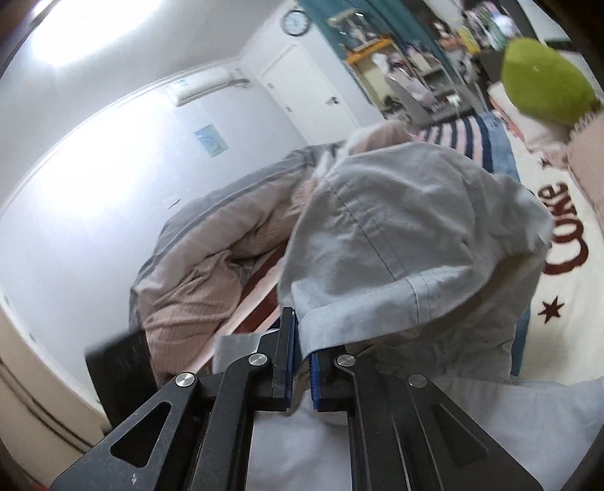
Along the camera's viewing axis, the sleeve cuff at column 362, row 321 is 95 millimetres out.
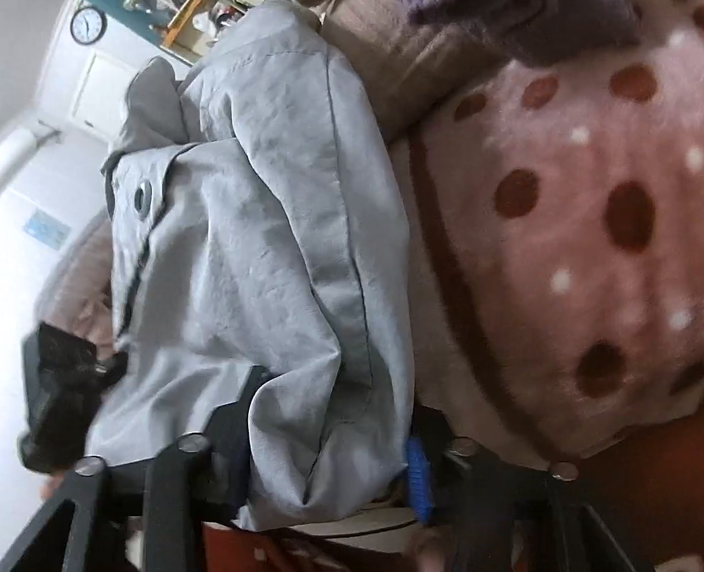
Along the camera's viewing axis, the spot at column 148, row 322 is 140 millimetres out.
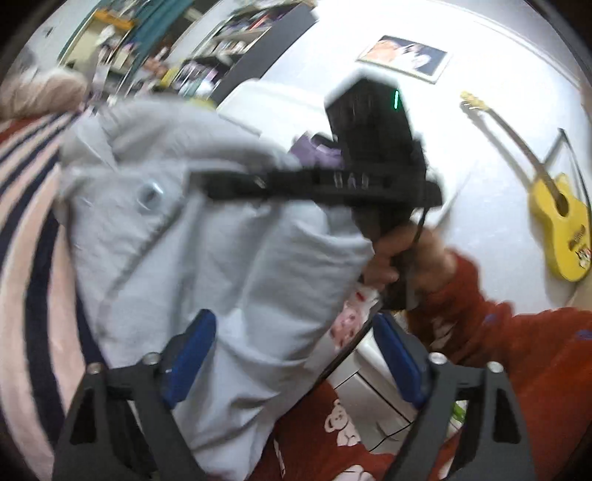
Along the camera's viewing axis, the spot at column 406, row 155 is 124 millimetres out.
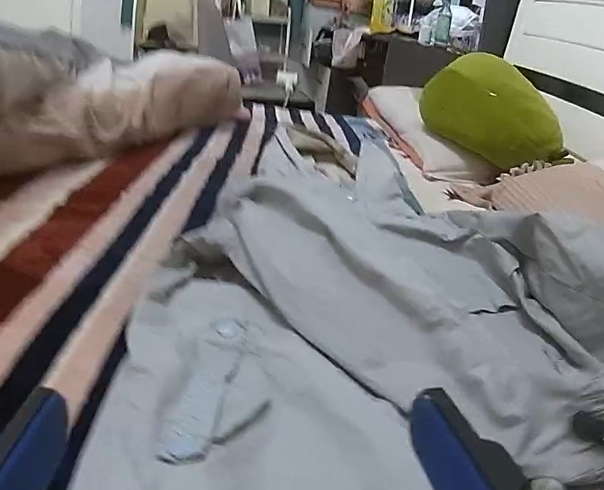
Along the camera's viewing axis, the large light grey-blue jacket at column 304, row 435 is 290 millimetres out.
